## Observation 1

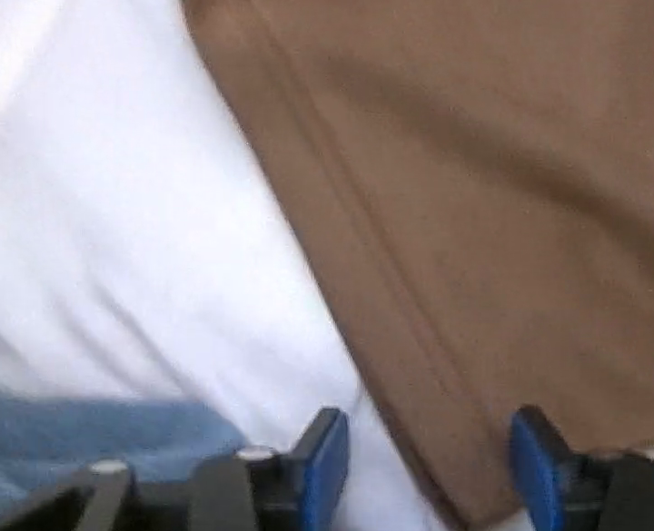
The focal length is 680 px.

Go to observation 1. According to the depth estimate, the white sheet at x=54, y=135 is 0.18 m from the camera.
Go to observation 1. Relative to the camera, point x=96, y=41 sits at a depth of 0.18 m.
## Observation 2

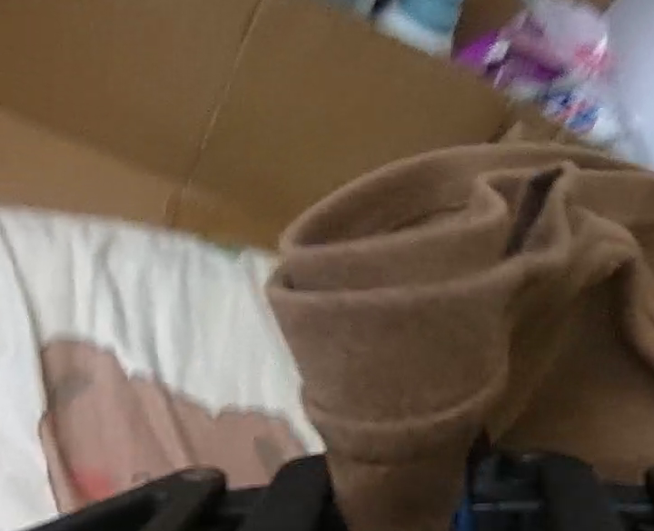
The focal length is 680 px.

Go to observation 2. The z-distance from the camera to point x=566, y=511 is 0.08 m.
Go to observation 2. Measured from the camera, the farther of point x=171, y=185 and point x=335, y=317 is point x=171, y=185.
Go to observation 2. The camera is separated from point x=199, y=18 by 0.48 m.
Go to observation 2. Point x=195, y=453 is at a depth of 0.45 m.
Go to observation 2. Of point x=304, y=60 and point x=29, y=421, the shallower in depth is point x=29, y=421.
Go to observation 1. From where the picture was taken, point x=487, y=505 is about 0.16 m away.
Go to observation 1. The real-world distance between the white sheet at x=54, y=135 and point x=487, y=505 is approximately 0.15 m.
